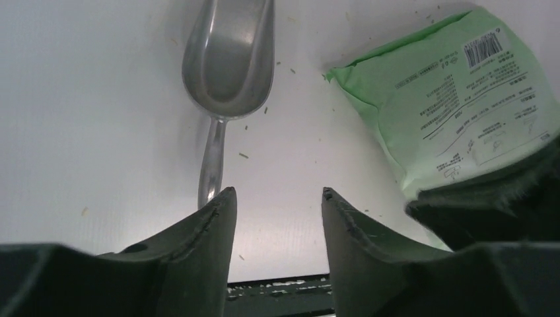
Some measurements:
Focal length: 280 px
Question: How much further along its pointing direction must the tool tip go to reach the level of the grey metal scoop?
Answer: about 18.0 cm

Question: Which side would I find the grey metal scoop on relative to my fingers, left or right?
Answer: left

